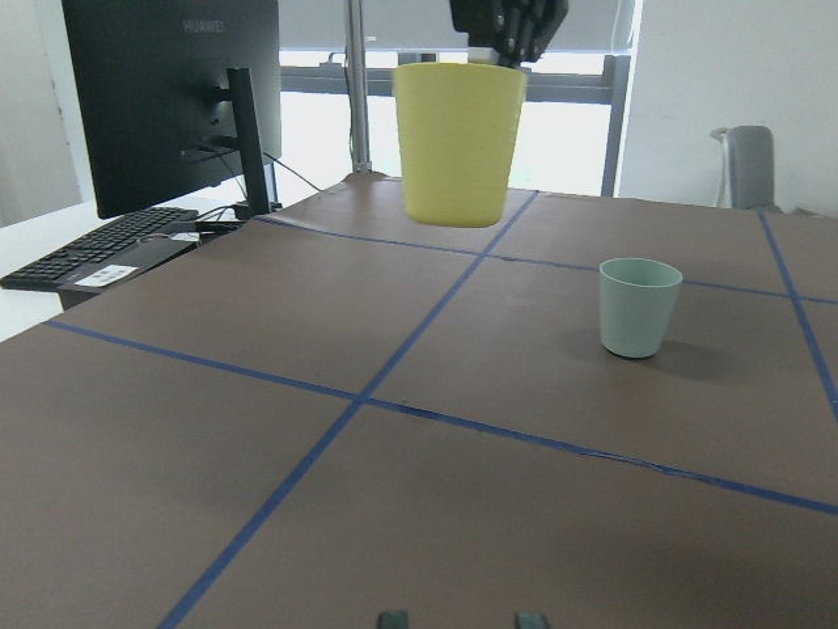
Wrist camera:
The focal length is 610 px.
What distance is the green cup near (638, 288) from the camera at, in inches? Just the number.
22.8

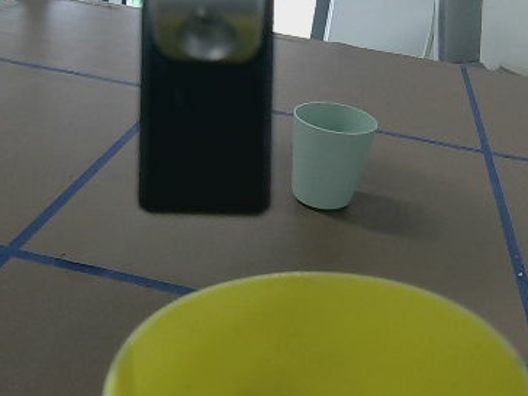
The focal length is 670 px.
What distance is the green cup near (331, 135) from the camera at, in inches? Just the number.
23.3

